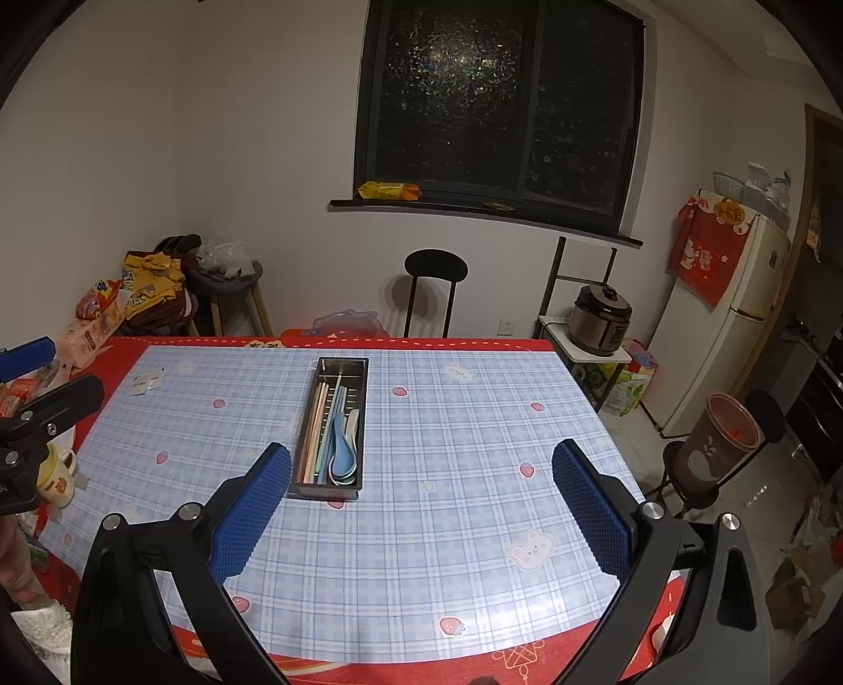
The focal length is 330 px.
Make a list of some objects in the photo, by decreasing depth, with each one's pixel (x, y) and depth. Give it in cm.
- rice cooker: [600, 320]; 124.6 cm
- black chair: [443, 265]; 122.8 cm
- yellow snack bag: [371, 189]; 120.7 cm
- grey stool: [214, 286]; 102.2 cm
- dark cutlery tray: [354, 371]; 63.5 cm
- blue spoon: [343, 462]; 43.4 cm

